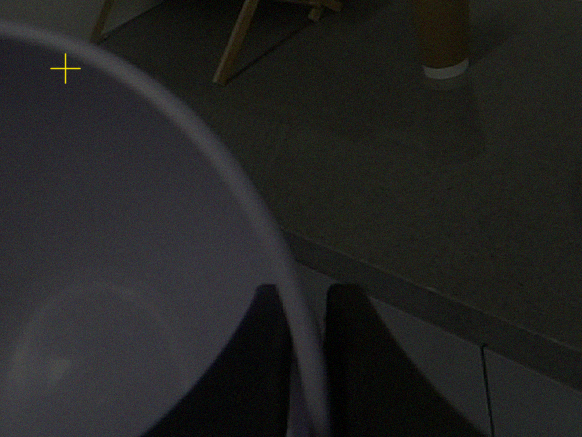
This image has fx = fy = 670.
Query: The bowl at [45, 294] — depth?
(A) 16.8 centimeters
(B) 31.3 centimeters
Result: A
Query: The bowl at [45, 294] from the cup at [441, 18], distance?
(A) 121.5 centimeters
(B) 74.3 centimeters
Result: B
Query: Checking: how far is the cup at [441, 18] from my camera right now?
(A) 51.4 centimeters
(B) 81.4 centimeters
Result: B
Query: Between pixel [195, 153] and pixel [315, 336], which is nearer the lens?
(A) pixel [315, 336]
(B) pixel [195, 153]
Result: A
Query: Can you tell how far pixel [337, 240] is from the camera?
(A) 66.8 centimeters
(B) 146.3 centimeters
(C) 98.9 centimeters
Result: A
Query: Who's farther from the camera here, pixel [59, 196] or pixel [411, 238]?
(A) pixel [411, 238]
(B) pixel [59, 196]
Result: A
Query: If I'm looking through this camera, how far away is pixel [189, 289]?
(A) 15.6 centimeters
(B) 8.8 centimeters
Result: A
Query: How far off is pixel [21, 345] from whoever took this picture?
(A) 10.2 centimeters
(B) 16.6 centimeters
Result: B
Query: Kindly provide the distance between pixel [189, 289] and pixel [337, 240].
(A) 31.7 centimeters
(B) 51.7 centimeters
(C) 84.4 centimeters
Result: B
